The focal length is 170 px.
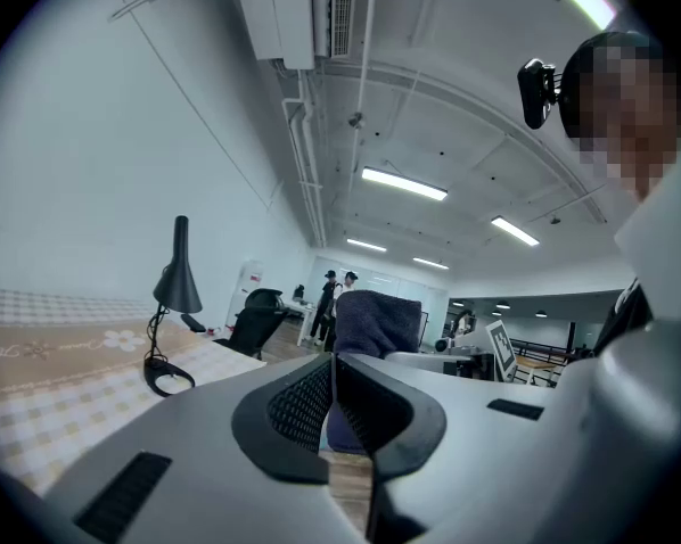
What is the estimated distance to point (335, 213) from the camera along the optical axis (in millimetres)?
4621

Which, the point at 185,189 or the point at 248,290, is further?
the point at 248,290

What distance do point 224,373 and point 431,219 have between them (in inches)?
172.30

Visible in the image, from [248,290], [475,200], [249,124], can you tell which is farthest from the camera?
[475,200]

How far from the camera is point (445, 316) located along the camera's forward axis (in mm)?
4682

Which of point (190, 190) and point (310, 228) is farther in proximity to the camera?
point (310, 228)

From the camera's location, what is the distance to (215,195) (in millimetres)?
1305

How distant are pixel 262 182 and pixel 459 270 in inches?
223.62

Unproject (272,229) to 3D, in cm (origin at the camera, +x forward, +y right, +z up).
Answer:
(268.4, -112.9, 71.3)

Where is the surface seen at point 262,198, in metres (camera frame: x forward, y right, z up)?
(2.117, -1.073, 1.013)

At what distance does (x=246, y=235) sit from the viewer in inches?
78.84

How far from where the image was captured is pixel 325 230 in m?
4.528

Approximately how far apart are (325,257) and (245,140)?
3.875 metres

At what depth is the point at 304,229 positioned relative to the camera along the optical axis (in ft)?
14.506

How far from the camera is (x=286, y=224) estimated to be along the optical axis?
3175 millimetres

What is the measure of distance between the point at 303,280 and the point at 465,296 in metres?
4.821

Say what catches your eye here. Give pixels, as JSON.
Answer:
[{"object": "lamp", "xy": [173, 294]}, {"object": "cloth", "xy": [375, 323]}]

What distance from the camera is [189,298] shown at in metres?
0.358
